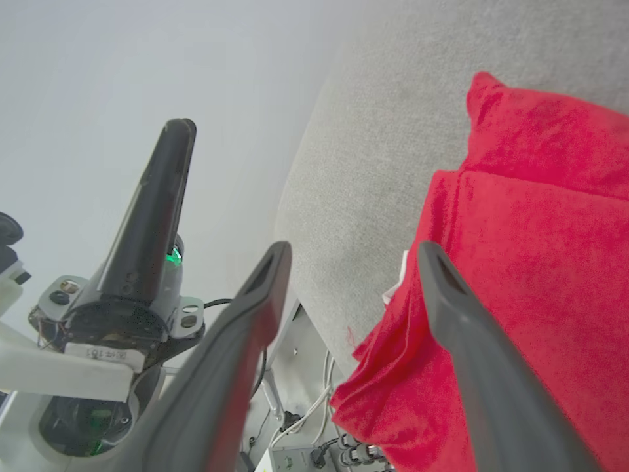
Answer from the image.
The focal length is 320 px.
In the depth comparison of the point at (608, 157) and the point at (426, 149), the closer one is the point at (608, 157).
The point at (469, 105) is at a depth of 16.8 cm.
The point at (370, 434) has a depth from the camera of 16.2 cm.
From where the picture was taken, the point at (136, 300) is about 16.2 cm away.
